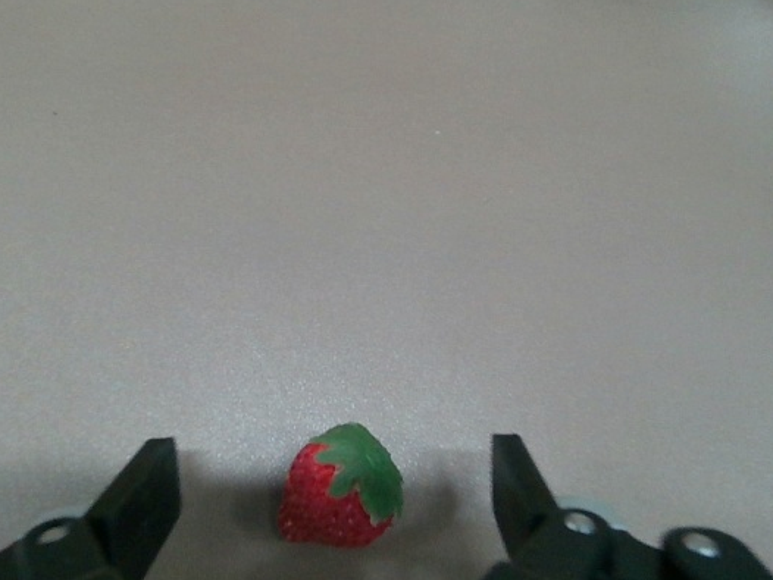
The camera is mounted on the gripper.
the strawberry camera depth (inches) ... 5.8
the strawberry breadth (inches) ... 1.2
